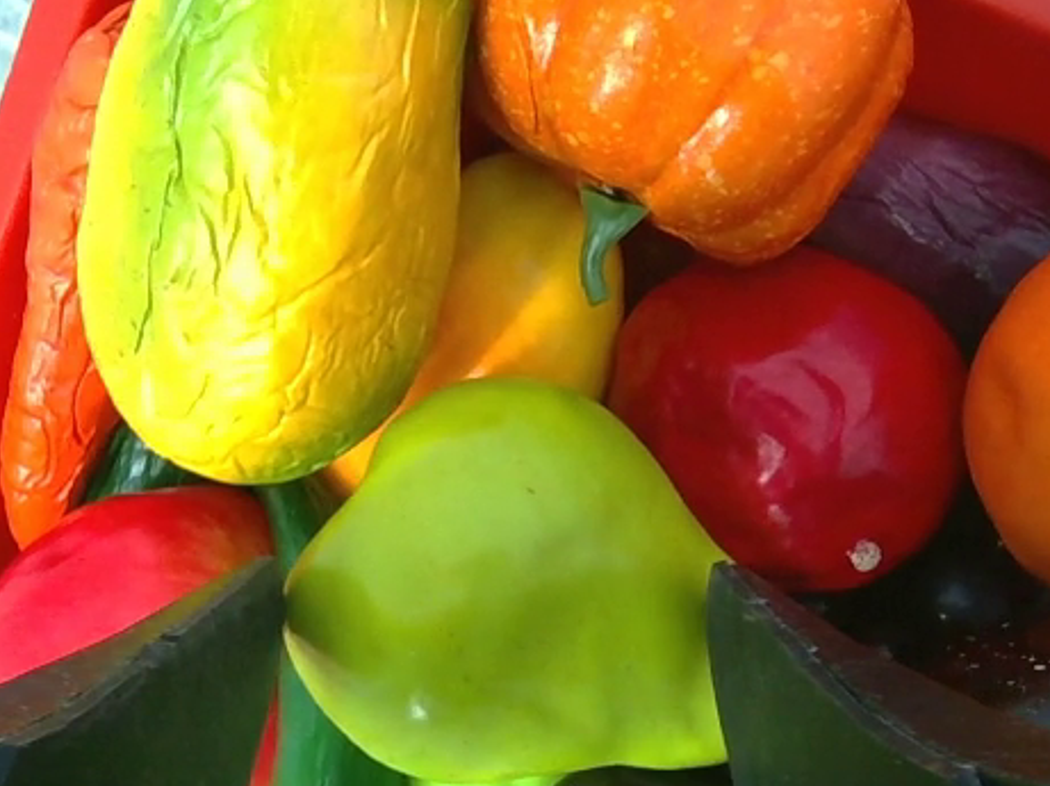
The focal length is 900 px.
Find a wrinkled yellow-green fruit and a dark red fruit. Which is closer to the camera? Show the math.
Wrinkled yellow-green fruit: at (267, 206), depth: about 13.1 cm
Dark red fruit: at (802, 420), depth: about 16.4 cm
Compare the depths: 13.1 < 16.4
Closer to the camera: wrinkled yellow-green fruit
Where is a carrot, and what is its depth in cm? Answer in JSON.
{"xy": [53, 388], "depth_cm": 20.8}
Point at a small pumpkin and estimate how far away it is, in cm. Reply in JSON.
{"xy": [688, 69], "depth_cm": 13.2}
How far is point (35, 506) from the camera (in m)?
0.226
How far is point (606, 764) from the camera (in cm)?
14.3
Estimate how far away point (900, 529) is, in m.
0.167
